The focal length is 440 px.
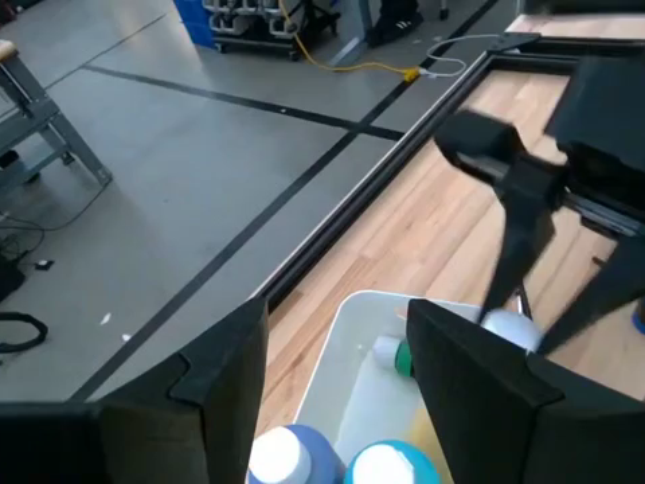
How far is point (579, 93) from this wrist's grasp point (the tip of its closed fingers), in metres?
0.145

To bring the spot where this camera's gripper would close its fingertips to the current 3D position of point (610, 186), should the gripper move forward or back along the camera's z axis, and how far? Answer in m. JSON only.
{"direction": "forward", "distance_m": 0.113}

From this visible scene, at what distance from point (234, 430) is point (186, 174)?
2415 millimetres

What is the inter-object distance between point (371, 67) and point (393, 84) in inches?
10.92

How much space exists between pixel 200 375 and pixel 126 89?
3878 mm

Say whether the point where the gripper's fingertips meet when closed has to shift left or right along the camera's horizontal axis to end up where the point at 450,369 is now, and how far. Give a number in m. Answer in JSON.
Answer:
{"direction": "right", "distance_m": 0.020}

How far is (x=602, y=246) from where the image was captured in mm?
438

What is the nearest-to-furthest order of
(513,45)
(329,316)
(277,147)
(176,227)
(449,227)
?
(329,316) < (449,227) < (513,45) < (176,227) < (277,147)

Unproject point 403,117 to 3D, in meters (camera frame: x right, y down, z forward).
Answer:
(0.398, -0.612, 2.170)

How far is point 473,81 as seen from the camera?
26.63 inches

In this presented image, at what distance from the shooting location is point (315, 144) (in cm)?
220.7

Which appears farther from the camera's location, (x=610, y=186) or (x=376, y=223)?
(x=376, y=223)

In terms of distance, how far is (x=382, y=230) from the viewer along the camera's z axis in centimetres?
52.8

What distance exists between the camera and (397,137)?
6.796ft

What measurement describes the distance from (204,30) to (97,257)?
2.211 meters

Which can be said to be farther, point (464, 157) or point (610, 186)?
point (464, 157)

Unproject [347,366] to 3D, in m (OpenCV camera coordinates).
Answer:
(0.022, 0.109, 0.384)

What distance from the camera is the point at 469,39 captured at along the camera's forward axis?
2.504 m

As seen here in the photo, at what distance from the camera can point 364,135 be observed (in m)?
2.148

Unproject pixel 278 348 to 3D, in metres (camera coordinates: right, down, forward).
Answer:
(-0.046, 0.112, 0.452)

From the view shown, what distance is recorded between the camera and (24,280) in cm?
207.7

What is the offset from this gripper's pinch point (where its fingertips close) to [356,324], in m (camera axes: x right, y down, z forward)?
(0.025, 0.053, 0.275)

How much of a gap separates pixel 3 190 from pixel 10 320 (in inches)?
38.48

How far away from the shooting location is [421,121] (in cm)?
62.5

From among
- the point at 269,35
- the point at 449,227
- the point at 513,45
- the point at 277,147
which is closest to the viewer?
the point at 449,227

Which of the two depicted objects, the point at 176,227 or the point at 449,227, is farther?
the point at 176,227

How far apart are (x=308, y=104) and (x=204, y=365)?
8.436 feet
